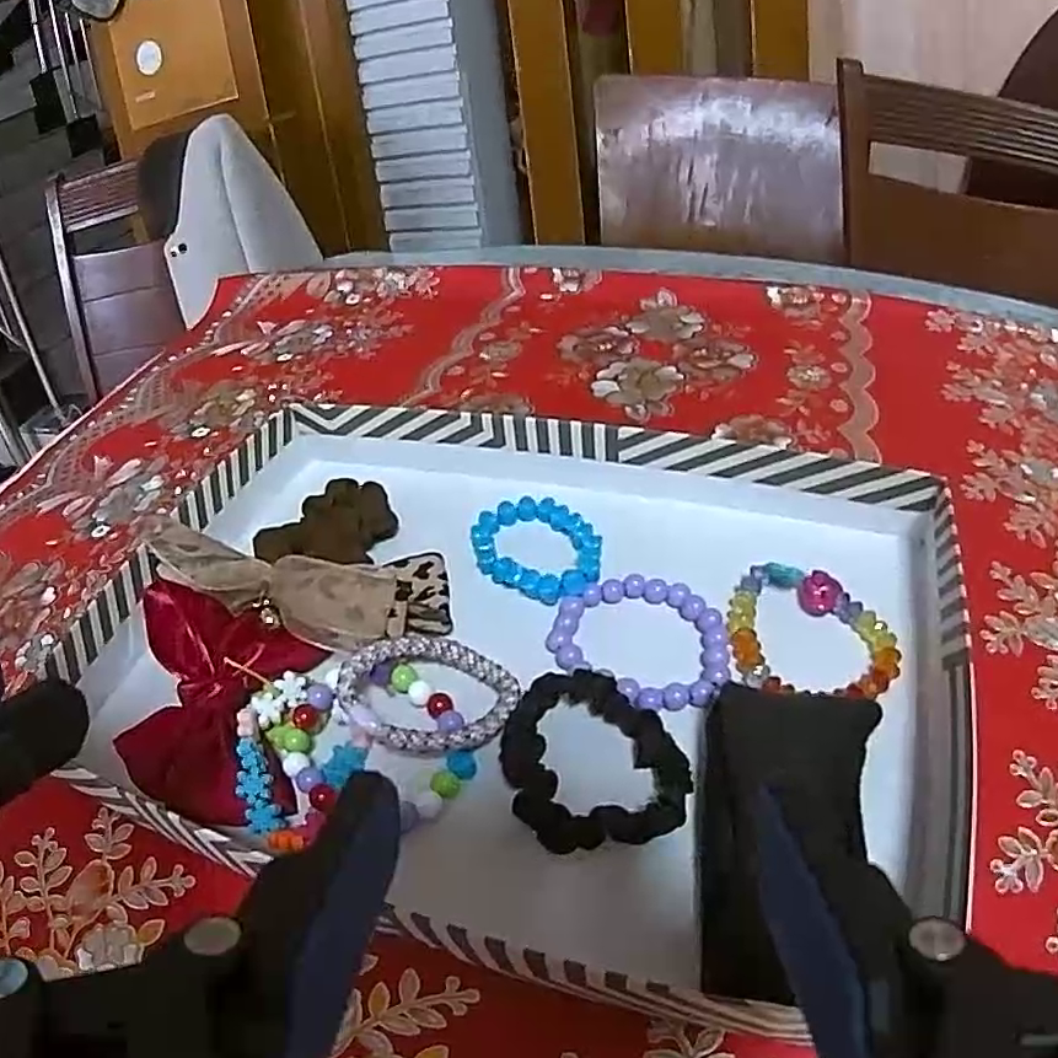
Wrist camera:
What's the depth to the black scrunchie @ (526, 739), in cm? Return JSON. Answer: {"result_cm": 24}
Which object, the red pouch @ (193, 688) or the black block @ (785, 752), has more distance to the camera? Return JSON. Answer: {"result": "red pouch"}
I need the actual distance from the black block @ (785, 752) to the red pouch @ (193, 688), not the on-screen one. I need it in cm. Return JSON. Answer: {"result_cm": 21}
